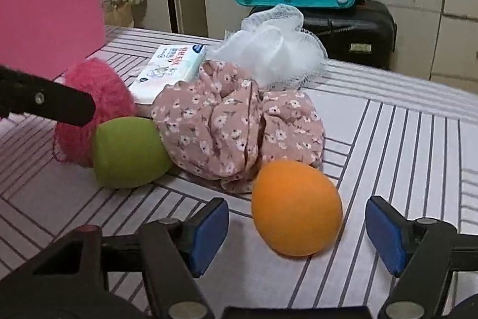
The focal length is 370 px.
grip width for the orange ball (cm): 3.7
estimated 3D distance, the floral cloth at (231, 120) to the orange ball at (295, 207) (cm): 6.3
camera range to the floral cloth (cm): 18.0
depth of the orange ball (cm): 13.7
